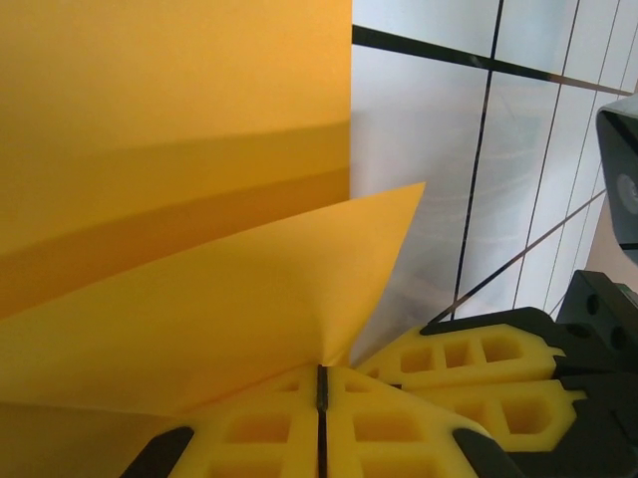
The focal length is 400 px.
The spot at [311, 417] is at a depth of 67 millimeters.
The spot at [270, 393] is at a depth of 76 millimeters.
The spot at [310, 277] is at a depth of 86 millimeters.
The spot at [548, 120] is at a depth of 215 millimeters.
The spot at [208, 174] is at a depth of 71 millimeters.
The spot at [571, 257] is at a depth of 388 millimeters.
